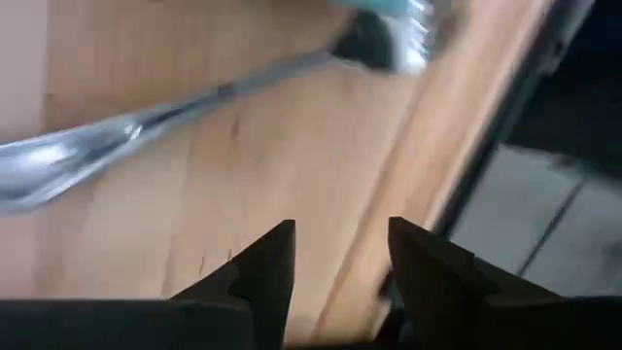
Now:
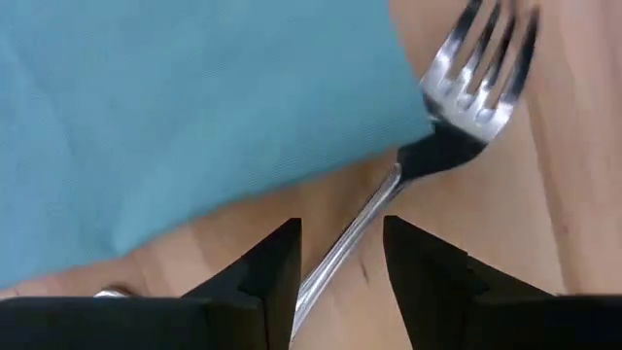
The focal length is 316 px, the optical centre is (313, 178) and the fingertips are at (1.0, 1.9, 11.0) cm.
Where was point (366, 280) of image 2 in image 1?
[233, 133]
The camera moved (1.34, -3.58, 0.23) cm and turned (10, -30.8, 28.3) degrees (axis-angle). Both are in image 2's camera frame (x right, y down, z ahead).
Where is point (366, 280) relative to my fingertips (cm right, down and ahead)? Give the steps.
Same point in image 1: (233, 133)
Lens distortion: small
Corrected for the turn = (233, 133) rotated by (-10, 30.8, -28.3) degrees = (402, 188)
Parallax in y = 188 - 280 = -92 px
Pixels from centre = 188 - 178 = 10 px
Depth = (focal length * move down - pixels from centre * move ahead) / parallax = (316 * (-3.58) - 10 * 0.23) / (-92) = (-1131.28 - 2.3) / (-92) = -1133.58 / (-92) = 12.3 cm
Right of the camera = (x - centre x) * depth / focal length = (366 - 313) * 12.3 / 316 = 2.1 cm
Down from the camera = (y - centre y) * depth / focal length = (280 - 178) * 12.3 / 316 = 4.0 cm
Offset = (right, down, depth) - fingertips = (2.1, 4.0, 12.3) - (1.0, 1.9, 11.0) = (1.1, 2.1, 1.3) cm
If I closed now, would that point be between the fingertips? no
